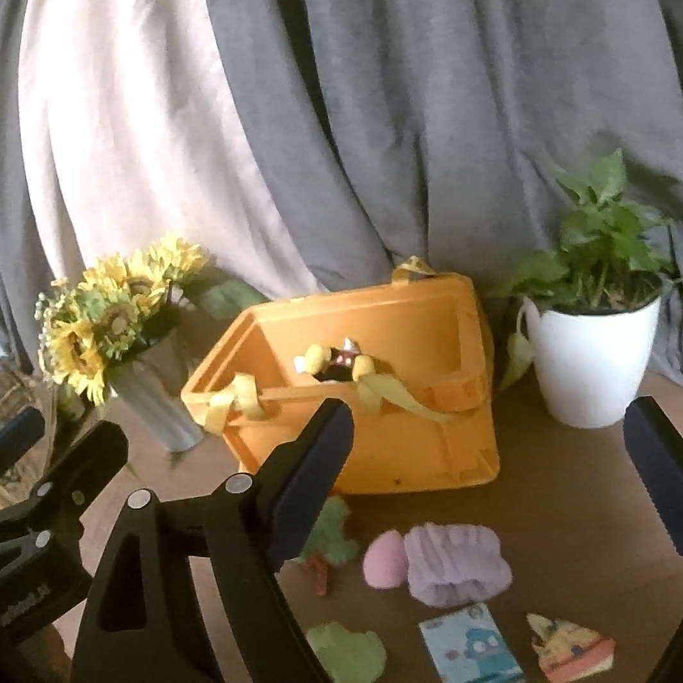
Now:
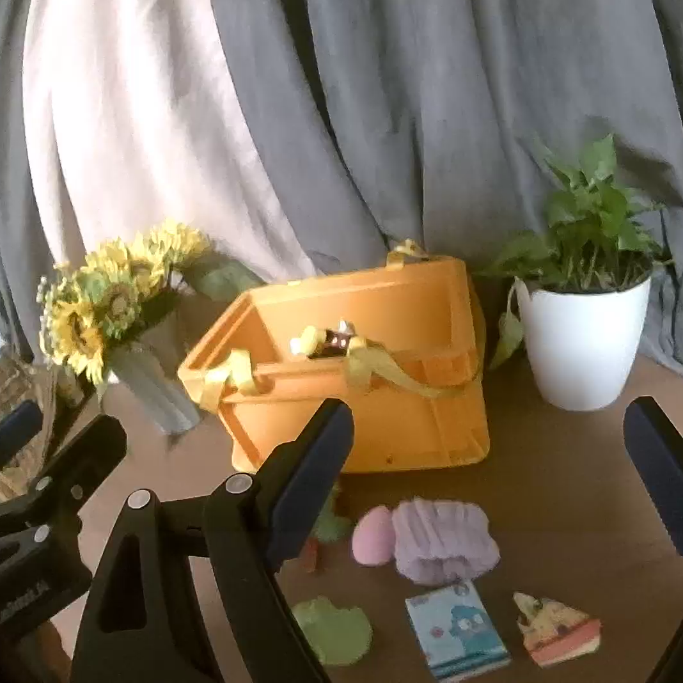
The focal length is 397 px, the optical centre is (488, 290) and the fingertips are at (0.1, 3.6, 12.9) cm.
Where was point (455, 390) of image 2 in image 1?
[465, 415]
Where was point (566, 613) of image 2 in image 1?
[580, 634]
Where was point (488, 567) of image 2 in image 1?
[501, 589]
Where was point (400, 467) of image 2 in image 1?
[409, 488]
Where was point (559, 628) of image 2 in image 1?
[573, 648]
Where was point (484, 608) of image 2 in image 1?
[498, 630]
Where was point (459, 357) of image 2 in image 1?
[470, 382]
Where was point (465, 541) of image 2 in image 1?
[478, 565]
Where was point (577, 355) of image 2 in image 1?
[587, 374]
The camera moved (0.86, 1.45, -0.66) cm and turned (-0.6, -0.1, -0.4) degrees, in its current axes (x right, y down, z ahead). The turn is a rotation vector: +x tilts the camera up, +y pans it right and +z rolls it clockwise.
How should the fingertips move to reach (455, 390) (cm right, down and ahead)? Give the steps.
In image 1: (465, 415)
Lens distortion: too large to triangulate
Estimated depth ≈ 30.8 cm
Right of the camera ≈ -2.7 cm
Down from the camera ≈ 7.9 cm
From the fingertips = (right, down, depth) − fingertips = (-2.7, 7.9, 30.8) − (0.1, 3.6, 12.9) = (-2.8, 4.3, 17.9) cm
If I closed now, would that point be between the fingertips? no
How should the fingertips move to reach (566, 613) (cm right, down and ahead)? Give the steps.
In image 1: (580, 634)
Lens distortion: too large to triangulate
Estimated depth ≈ 19.2 cm
Right of the camera ≈ 5.1 cm
Down from the camera ≈ 21.2 cm
From the fingertips = (right, down, depth) − fingertips = (5.1, 21.2, 19.2) − (0.1, 3.6, 12.9) = (5.0, 17.6, 6.3) cm
If I closed now, would that point be between the fingertips? no
